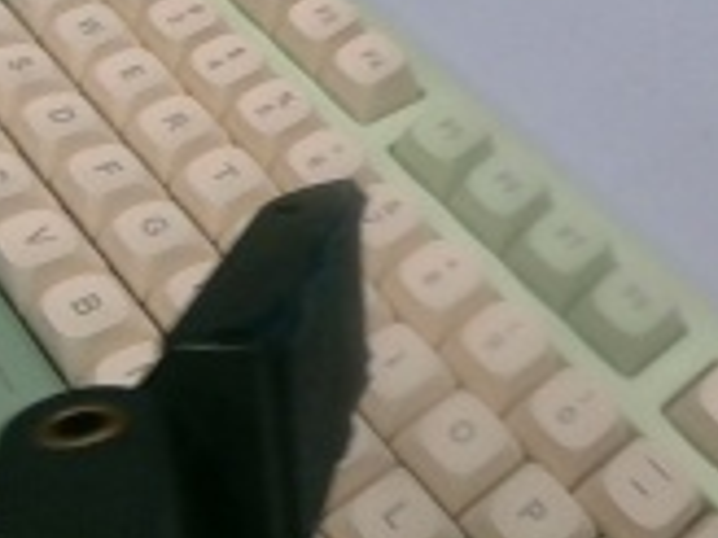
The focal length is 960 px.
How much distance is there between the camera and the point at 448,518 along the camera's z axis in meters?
0.16

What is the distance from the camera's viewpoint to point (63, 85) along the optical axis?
0.727ft

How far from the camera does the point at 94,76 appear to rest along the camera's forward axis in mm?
223

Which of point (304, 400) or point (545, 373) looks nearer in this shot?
point (304, 400)

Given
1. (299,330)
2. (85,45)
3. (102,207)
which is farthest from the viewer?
(85,45)

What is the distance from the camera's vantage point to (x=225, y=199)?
20.2 cm

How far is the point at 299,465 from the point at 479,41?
0.793ft

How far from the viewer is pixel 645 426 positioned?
0.578 ft

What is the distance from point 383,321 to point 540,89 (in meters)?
0.13

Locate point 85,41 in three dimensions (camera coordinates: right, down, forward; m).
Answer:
(-0.061, -0.052, 0.228)

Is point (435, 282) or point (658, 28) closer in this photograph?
point (435, 282)

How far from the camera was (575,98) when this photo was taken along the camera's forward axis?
28.5 cm

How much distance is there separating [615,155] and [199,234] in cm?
13.1

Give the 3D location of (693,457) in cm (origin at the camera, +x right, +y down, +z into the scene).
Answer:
(6.3, 3.5, 17.1)

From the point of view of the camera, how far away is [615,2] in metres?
0.32

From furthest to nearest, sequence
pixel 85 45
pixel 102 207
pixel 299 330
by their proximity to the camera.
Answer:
pixel 85 45, pixel 102 207, pixel 299 330

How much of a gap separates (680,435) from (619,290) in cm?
3.1

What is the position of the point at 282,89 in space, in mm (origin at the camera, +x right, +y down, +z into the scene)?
(-16, -41, 219)

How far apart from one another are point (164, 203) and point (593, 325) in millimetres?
90

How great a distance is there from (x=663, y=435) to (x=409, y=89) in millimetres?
101

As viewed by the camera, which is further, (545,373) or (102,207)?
(102,207)

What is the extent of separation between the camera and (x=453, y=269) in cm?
19.0

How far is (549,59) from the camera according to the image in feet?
0.97
